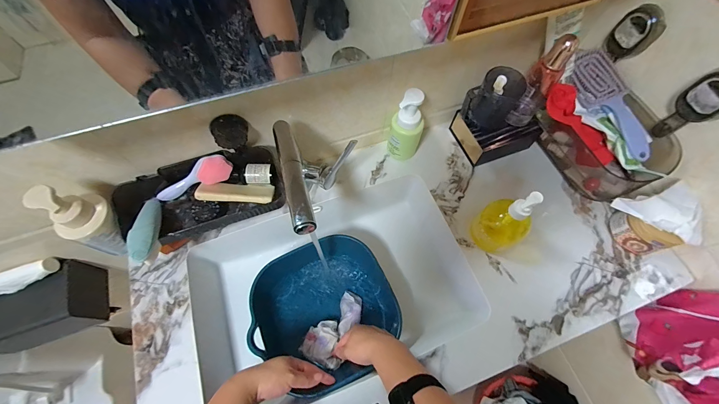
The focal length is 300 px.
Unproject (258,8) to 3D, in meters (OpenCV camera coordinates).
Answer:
(-0.217, -0.418, 0.654)

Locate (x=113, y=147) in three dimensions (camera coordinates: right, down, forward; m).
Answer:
(-0.382, -0.085, 0.471)

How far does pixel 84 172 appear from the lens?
1.608 ft

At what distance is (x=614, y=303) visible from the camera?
56.8 centimetres

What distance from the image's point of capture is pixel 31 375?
2.886 ft

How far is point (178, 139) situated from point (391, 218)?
459 mm

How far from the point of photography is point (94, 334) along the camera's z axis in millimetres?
992

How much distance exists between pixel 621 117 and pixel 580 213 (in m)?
0.199

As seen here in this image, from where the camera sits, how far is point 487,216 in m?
0.554

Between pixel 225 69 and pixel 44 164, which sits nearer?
pixel 44 164

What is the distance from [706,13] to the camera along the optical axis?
46.8 centimetres

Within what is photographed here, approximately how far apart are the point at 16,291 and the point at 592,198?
1186 mm

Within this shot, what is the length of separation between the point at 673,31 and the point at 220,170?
80.4 centimetres

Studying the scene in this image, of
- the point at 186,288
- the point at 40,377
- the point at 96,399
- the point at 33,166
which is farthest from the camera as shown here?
the point at 96,399

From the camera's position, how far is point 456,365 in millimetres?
520

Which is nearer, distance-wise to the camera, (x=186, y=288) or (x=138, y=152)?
(x=138, y=152)

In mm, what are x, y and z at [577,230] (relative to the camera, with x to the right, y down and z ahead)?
(448, 59, 625)

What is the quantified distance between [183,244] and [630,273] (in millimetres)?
878

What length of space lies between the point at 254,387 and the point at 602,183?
2.353 feet

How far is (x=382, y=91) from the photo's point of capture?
1.846 feet

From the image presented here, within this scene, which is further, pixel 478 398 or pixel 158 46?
pixel 478 398

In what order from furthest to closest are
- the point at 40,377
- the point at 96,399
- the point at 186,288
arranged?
the point at 96,399, the point at 40,377, the point at 186,288

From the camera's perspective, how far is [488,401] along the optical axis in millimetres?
1143
